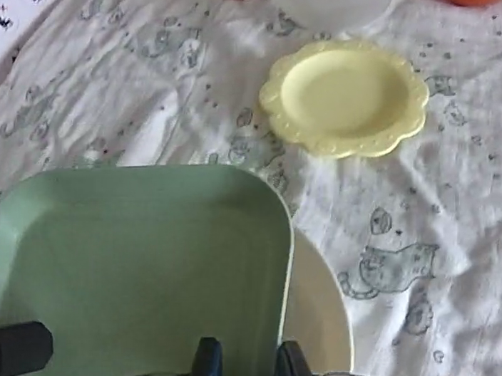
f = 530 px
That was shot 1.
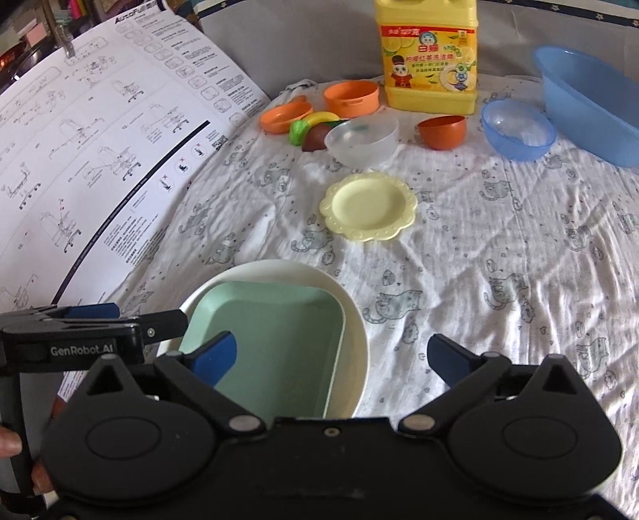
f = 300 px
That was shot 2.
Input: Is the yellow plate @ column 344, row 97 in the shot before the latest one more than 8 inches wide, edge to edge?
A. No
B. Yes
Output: A
